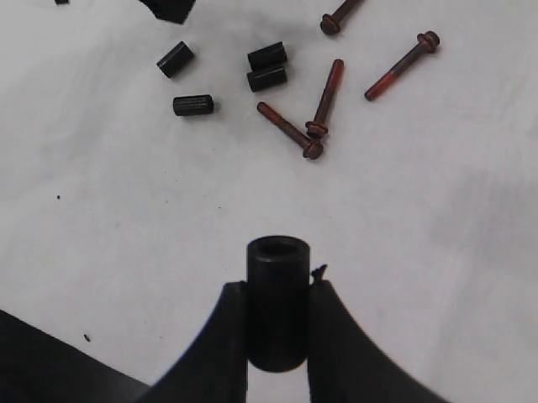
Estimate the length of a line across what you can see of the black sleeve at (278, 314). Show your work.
Physical size ≈ 3.5 cm
Endpoints: (278, 236), (278, 372)
Size in the image = 372 - 236 = 136 px
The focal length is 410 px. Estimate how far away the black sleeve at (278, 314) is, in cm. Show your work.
Distance = focal length × physical size / size in the image = 410 × 3.5 / 136 = 10.6 cm
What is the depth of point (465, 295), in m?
0.323
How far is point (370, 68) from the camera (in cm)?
37.7
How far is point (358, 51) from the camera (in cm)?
38.2
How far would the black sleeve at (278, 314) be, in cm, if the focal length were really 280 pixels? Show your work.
Distance = focal length × physical size / size in the image = 280 × 3.5 / 136 = 7.2 cm
